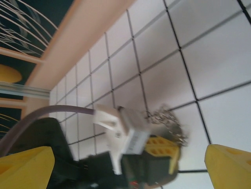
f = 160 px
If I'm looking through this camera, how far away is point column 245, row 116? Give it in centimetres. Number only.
19.5

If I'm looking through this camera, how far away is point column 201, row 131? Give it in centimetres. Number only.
23.2

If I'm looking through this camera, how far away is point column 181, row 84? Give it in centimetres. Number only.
26.6

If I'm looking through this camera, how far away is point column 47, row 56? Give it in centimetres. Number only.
59.2

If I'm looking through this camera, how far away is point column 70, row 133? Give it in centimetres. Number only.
55.4

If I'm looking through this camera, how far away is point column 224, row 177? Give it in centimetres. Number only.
7.6

